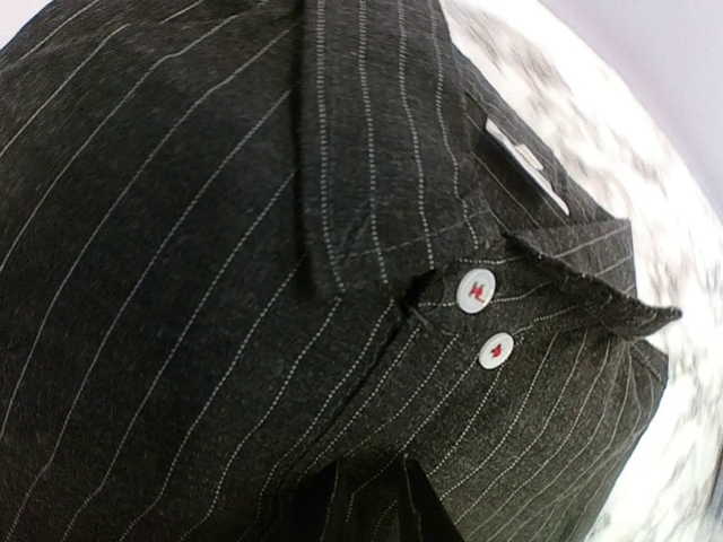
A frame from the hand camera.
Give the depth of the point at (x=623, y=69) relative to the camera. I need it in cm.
The range from the camera to the point at (x=623, y=69) is 23.3 cm.
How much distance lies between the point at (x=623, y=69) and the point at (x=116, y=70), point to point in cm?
Between the point at (x=623, y=69) and the point at (x=116, y=70), the distance is 33.9 cm.
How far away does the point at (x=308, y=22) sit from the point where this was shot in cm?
The point at (x=308, y=22) is at a depth of 9.1 cm.
